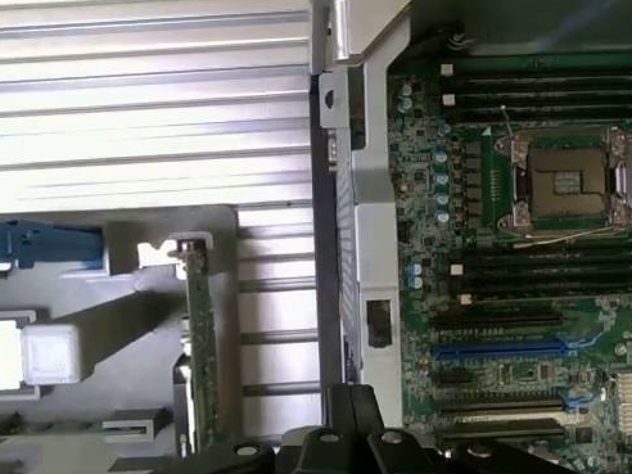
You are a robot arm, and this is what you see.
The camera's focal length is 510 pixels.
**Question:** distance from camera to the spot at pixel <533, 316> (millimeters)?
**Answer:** Somewhere near 354 mm.

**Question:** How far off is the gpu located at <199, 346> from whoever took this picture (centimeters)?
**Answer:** I'd say 30.9 cm.

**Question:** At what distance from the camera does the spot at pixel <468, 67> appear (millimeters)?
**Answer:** Approximately 356 mm.

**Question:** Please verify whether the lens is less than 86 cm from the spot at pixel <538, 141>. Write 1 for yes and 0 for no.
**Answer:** 1

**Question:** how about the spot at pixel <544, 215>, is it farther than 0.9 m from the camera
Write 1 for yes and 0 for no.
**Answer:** 0

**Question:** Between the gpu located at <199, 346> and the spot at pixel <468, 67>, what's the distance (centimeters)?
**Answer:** About 26.2 cm.

